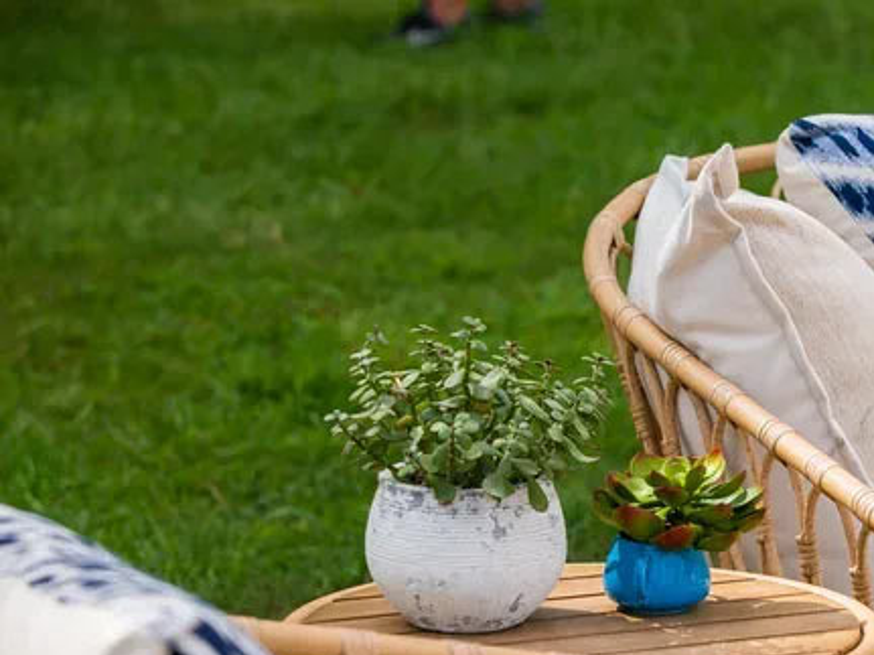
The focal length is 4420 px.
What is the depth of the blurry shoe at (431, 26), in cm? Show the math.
Edges: (398, 23), (462, 23)
Physical size across the view ≈ 21.9 cm
Apparent size = 462 − 398 = 64 px
Depth = focal length × physical size ÷ apparent size = 4420 × 21.9 ÷ 64 = 1512.5 cm
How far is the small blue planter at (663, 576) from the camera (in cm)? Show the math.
Edges: (602, 576), (710, 576)
Physical size across the view ≈ 10.4 cm
Apparent size = 710 − 602 = 108 px
Depth = focal length × physical size ÷ apparent size = 4420 × 10.4 ÷ 108 = 425.6 cm
